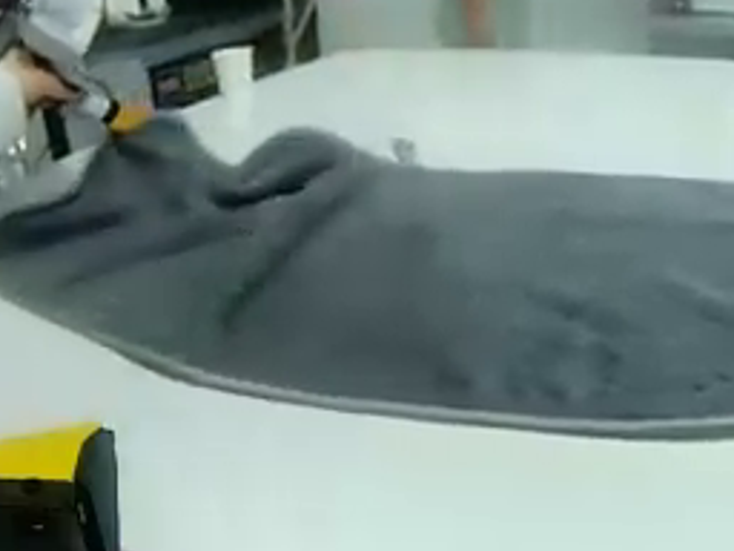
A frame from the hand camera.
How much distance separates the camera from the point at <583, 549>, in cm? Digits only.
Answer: 21.9
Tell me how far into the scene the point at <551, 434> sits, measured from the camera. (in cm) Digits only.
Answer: 28.1
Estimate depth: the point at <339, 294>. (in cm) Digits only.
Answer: 40.9
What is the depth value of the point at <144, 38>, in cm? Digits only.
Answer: 239.5
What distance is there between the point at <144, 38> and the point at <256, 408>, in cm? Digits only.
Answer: 251.4
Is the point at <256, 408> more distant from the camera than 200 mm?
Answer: yep
